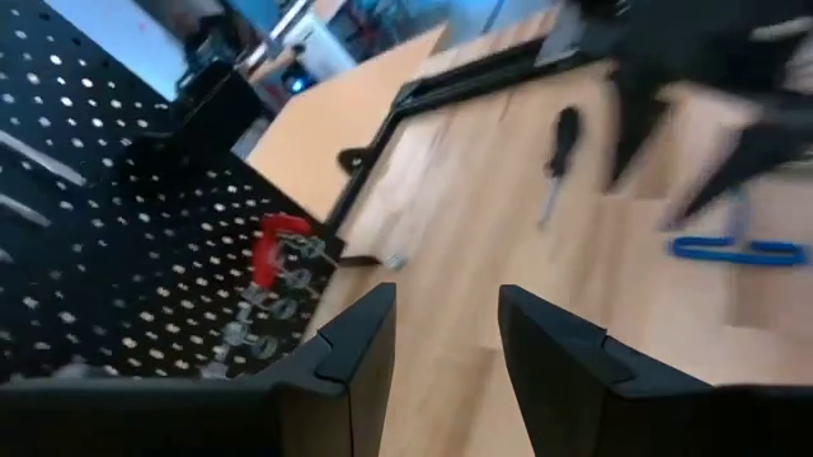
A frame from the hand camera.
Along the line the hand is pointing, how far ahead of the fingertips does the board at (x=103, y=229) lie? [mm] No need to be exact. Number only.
239
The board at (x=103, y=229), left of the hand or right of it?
left
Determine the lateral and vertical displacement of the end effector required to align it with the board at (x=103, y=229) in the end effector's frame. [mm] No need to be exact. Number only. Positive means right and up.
[-281, -64]
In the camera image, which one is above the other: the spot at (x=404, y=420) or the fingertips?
the fingertips
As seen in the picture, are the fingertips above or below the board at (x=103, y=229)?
below
